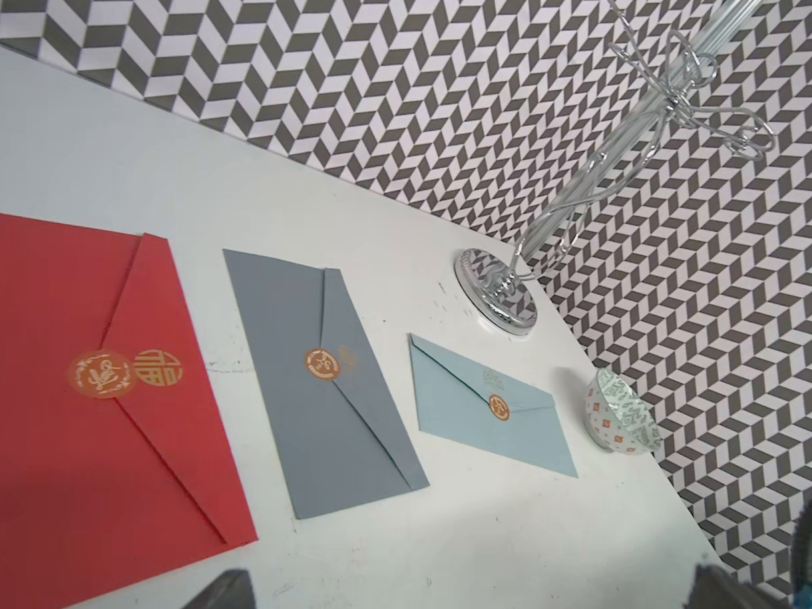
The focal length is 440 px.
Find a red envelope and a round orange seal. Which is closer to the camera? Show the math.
Red envelope: pixel (97, 487), depth ≈ 22.2 cm
Round orange seal: pixel (102, 376), depth ≈ 25.5 cm
Comparison: 22.2 < 25.5
Closer: red envelope
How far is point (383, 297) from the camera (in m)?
0.487
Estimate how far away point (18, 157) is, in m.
0.309
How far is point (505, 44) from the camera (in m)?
0.575
